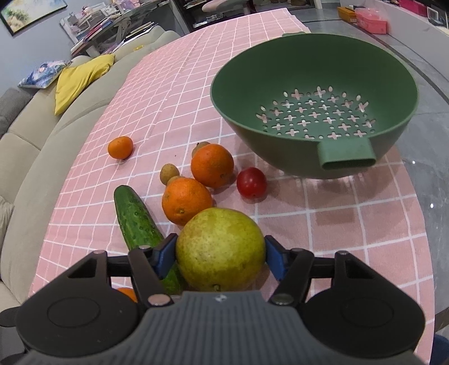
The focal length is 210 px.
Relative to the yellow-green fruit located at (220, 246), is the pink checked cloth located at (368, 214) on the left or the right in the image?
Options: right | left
right
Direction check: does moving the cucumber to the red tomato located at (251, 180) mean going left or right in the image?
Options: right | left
right
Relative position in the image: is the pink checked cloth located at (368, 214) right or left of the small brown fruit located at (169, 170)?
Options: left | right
right
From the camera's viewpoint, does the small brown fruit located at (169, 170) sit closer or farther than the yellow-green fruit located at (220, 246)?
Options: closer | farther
farther
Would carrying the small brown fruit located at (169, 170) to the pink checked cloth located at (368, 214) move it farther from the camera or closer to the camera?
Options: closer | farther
closer
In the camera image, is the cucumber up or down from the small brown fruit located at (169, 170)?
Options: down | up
down
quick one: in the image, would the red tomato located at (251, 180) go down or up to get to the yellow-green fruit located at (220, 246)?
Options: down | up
down
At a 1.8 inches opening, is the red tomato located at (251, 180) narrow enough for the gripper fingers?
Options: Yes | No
Yes
